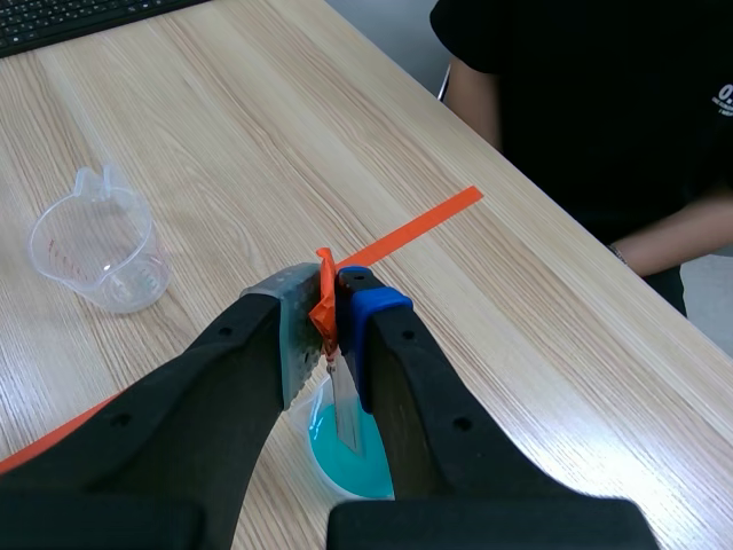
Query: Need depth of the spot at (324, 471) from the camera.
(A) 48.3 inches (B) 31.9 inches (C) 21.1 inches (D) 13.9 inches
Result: D
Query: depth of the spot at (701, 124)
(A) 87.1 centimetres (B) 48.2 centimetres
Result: B
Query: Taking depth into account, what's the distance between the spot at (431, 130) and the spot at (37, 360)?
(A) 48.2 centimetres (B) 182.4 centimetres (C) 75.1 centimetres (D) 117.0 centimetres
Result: A
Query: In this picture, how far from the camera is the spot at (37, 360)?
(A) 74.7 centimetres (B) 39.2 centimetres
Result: B
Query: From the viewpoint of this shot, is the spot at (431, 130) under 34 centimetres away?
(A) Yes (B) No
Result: B
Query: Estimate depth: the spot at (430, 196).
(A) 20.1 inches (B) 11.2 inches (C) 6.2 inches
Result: A
